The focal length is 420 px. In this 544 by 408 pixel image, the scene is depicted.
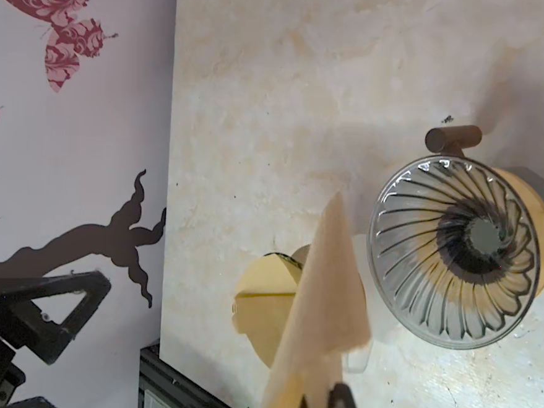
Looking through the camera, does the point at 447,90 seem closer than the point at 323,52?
Yes

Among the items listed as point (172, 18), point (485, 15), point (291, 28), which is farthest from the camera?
point (172, 18)

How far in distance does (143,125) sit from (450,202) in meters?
0.672

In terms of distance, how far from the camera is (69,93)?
736mm

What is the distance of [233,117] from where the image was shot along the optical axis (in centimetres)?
65.5

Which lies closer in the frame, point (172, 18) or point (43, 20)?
point (43, 20)

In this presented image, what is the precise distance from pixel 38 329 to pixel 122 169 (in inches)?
20.89

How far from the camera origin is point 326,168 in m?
0.522

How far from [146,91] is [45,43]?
174mm

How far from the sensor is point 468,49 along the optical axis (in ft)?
1.251

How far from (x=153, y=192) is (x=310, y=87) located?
0.444 metres

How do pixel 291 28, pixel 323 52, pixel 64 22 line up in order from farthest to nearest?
1. pixel 64 22
2. pixel 291 28
3. pixel 323 52

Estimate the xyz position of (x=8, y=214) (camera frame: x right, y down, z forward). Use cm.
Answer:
(-40.0, 1.1, 70.7)

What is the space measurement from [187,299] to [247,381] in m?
0.182

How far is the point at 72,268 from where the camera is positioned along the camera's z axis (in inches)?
30.81

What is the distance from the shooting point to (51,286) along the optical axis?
0.975 ft

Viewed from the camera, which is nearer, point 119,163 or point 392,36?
point 392,36

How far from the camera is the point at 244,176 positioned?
2.099ft

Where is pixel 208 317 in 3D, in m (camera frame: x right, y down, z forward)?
(-0.099, 0.170, 0.715)

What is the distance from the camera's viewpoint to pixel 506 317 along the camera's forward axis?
0.225 meters

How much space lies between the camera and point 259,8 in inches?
23.86

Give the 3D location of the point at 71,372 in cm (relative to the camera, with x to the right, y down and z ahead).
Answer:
(-34.4, 27.3, 81.0)

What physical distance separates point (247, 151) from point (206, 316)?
0.881ft
